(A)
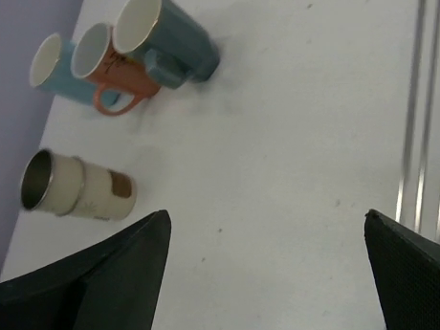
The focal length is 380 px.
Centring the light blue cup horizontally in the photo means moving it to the right.
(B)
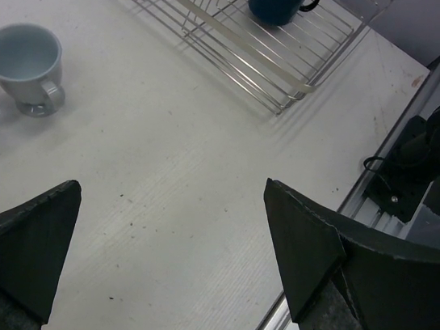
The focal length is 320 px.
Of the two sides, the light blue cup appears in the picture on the left.
